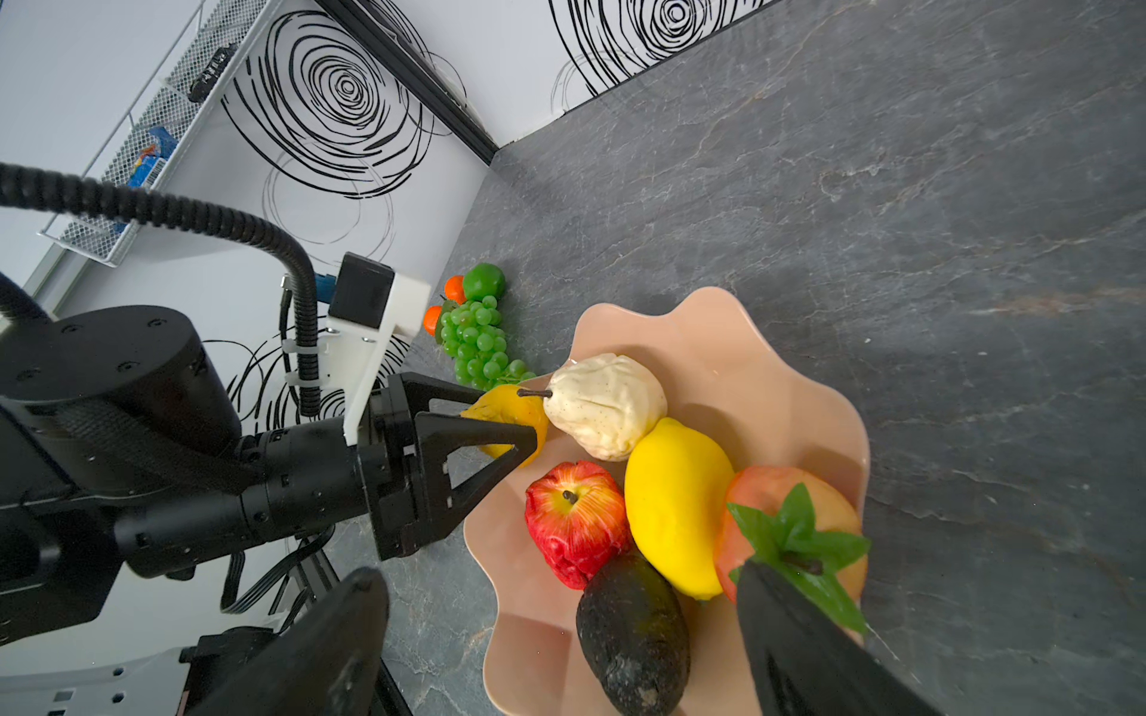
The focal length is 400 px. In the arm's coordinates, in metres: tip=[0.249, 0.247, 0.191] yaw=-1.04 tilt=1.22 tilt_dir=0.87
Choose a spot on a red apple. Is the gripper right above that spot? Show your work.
Red apple: pixel (575, 503)
Where the gripper would land: (790, 624)
Gap right in the image ≈ -0.083 m
Gap up in the image ≈ 0.059 m
Image right, in the arm's axes = (cos(yaw), sin(yaw)) = (cos(-1.04), sin(-1.04)) = (0.506, -0.862)
Image up, in the arm's axes = (-sin(yaw), cos(yaw)) = (0.862, 0.506)
Move = gap right × image right + gap up × image up = -0.083 × (0.506, -0.862) + 0.059 × (0.862, 0.506) = (0.009, 0.101) m
Target = tip + move = (0.249, 0.247) + (0.009, 0.101) = (0.258, 0.348) m
Length of the move = √(0.009² + 0.101²) = 0.101 m
Lined up (within 0.02 m)? 0.101 ≥ 0.02, so no
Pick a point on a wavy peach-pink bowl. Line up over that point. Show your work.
Wavy peach-pink bowl: pixel (778, 419)
Where the gripper would land: (790, 624)
Gap right in the image ≈ 0.032 m (as if seen from straight overhead; perspective puts the point's pixel left of the landing spot)
Gap up in the image ≈ 0.083 m
Image right, in the arm's axes = (cos(yaw), sin(yaw)) = (cos(-1.04), sin(-1.04)) = (0.506, -0.862)
Image up, in the arm's axes = (-sin(yaw), cos(yaw)) = (0.862, 0.506)
Move = gap right × image right + gap up × image up = 0.032 × (0.506, -0.862) + 0.083 × (0.862, 0.506) = (0.088, 0.014) m
Target = tip + move = (0.249, 0.247) + (0.088, 0.014) = (0.337, 0.261) m
Length of the move = √(0.088² + 0.014²) = 0.089 m
Lined up before the move (within 0.02 m)? 0.089 ≥ 0.02, so no
